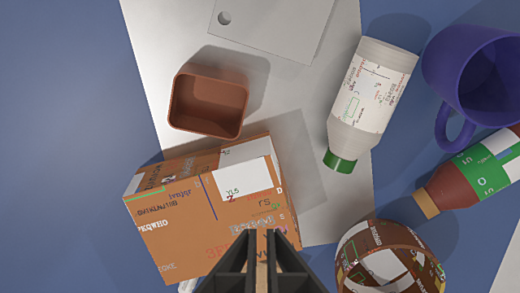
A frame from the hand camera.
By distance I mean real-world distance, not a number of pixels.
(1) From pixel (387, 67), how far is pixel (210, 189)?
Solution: around 7 inches
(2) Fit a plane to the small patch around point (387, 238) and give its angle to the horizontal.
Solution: around 88°
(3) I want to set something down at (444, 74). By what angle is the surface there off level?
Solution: around 88°
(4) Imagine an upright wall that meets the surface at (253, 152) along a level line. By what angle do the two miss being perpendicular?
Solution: around 90°
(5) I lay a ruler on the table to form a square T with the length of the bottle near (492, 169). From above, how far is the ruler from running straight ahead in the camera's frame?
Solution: around 36°
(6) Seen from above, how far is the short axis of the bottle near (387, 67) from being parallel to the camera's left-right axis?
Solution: around 20°
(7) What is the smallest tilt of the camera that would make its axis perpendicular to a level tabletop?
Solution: around 23°
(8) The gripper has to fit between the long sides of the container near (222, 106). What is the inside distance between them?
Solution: around 2 inches
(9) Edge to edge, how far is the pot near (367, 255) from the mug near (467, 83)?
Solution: around 4 inches
